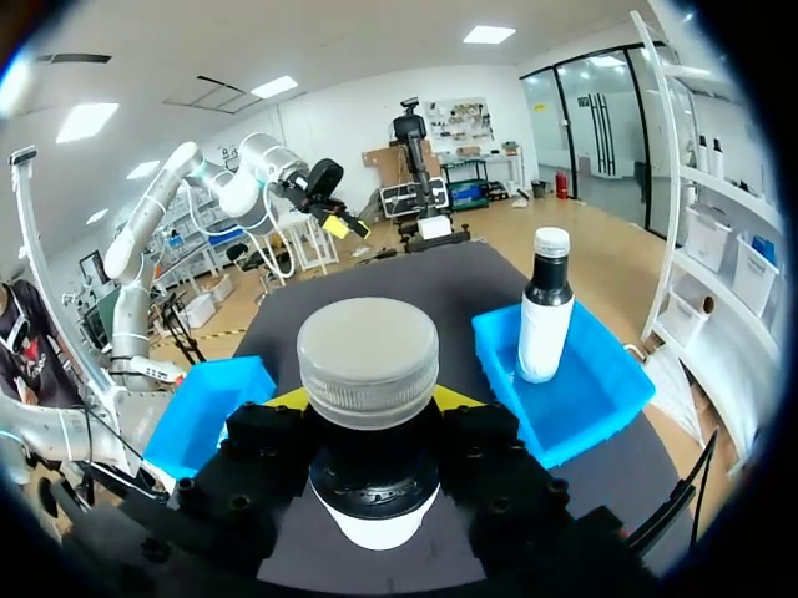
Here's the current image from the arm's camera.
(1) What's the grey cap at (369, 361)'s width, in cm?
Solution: 4cm.
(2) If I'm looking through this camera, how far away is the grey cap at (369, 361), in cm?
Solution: 7cm.
